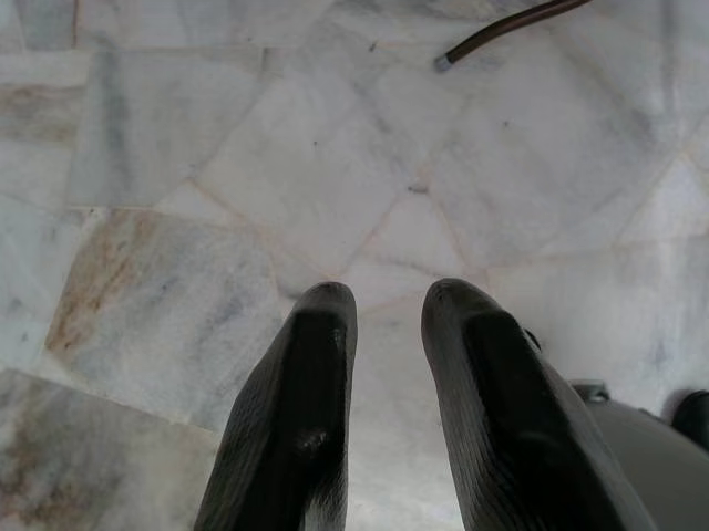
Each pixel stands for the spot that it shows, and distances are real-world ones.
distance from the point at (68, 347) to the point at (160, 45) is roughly 58.2 cm
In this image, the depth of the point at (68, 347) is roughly 73.9 cm.
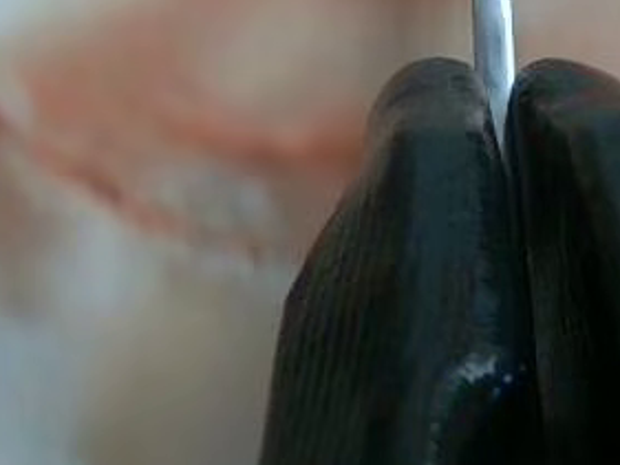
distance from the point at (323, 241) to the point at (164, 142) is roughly 6.7 cm
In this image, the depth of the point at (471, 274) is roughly 5.8 cm.
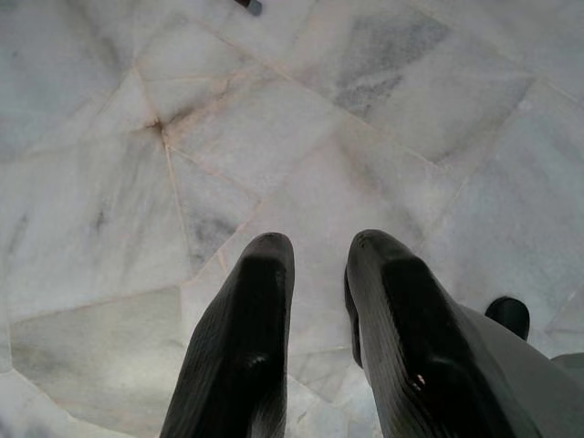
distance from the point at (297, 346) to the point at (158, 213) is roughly 35.6 cm
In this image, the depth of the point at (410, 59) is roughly 69.5 cm.
